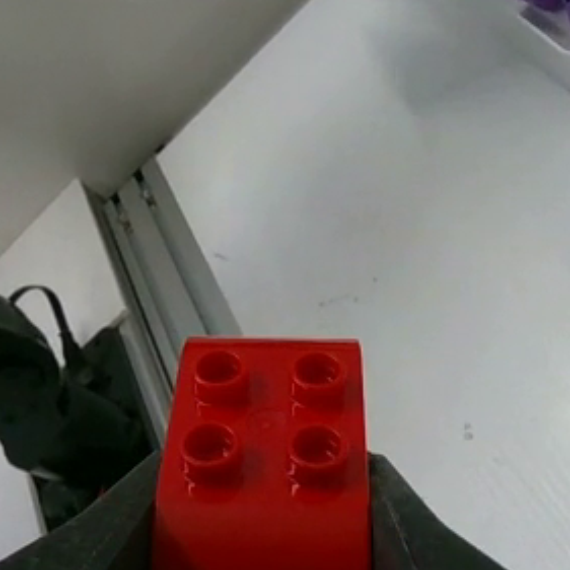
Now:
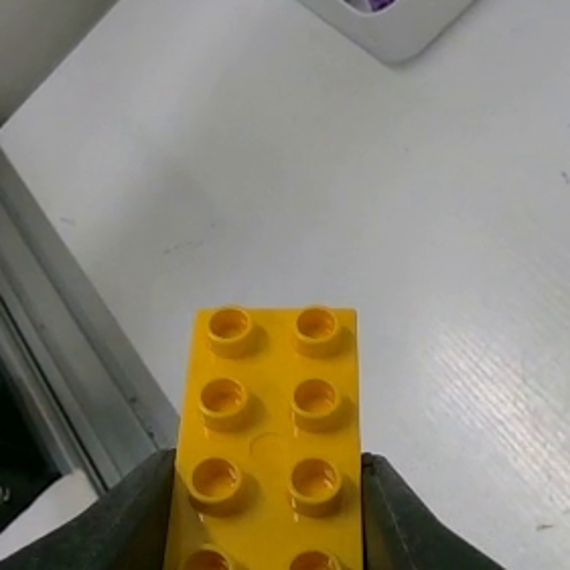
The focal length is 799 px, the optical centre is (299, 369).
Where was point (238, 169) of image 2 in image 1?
[407, 218]
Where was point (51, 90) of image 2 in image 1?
[216, 112]
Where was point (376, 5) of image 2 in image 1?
out of view
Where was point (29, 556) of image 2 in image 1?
on the gripper
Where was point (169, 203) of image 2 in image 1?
[329, 249]
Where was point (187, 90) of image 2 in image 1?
[357, 122]
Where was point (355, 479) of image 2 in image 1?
on the gripper
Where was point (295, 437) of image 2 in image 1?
moved
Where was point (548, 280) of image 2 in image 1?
out of view
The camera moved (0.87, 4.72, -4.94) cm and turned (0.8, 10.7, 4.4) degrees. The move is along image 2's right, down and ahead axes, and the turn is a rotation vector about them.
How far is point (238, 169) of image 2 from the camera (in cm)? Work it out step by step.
In image 1: (407, 218)
Lens distortion: small
With the camera's turn undone = (407, 218) rotated by (-0.8, -10.7, -4.4) degrees = (246, 228)
Parallax in y = 228 - 169 = 59 px
Pixels from centre = 228 - 369 = -141 px
Depth = (focal length * move down - pixels from centre * move ahead) / parallax = (799 * 4.72 - (-141) * (-4.94)) / 59 = (3771.28 - 696.54) / 59 = 3074.74 / 59 = 52.1 cm
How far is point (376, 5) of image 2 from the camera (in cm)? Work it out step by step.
In image 1: out of view, so can't triangulate
Estimated depth: about 48.0 cm
